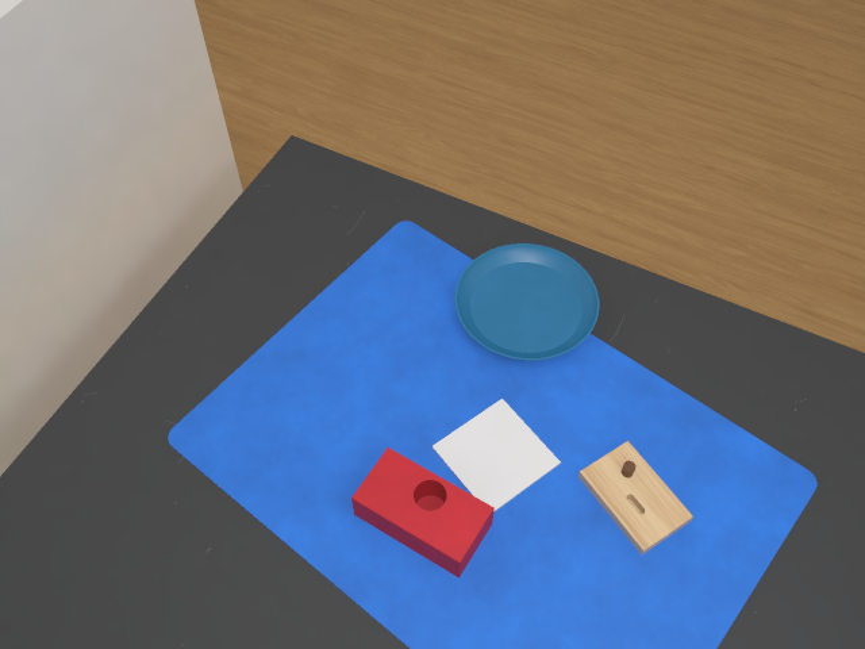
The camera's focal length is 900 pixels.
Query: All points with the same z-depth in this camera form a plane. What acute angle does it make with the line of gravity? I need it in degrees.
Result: 56
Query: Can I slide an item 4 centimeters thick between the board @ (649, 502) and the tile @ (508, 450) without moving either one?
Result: No.
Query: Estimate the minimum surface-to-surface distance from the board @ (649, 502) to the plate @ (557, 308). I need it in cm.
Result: 11
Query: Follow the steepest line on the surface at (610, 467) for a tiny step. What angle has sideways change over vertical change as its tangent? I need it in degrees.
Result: 90
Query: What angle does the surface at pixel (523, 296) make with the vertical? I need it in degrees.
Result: 90
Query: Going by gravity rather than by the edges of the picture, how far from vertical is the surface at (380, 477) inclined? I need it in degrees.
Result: 90
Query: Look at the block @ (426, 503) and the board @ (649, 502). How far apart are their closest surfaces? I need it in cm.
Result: 9
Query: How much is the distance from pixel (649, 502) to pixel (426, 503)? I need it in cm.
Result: 20
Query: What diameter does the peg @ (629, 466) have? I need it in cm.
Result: 1
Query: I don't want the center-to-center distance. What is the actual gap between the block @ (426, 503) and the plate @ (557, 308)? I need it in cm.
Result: 15
